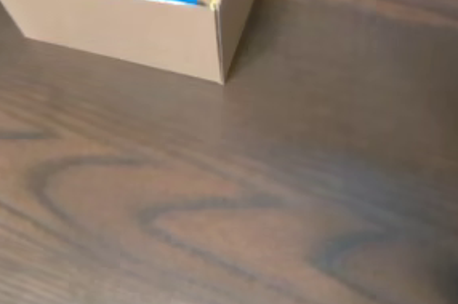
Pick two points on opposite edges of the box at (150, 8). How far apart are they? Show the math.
True size ~ 19.8 cm
Edge pixels: (7, 8), (249, 8)
Apparent size = 249 - 7 = 242 px
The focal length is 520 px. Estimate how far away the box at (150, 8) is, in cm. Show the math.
Distance = focal length * true size / apparent size = 520 * 19.8 / 242 = 42.5 cm
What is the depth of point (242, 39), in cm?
44.4
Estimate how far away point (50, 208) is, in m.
0.43
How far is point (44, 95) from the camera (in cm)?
45.6
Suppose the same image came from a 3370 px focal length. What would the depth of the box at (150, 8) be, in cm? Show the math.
Distance = focal length * true size / apparent size = 3370 * 19.8 / 242 = 275.7 cm
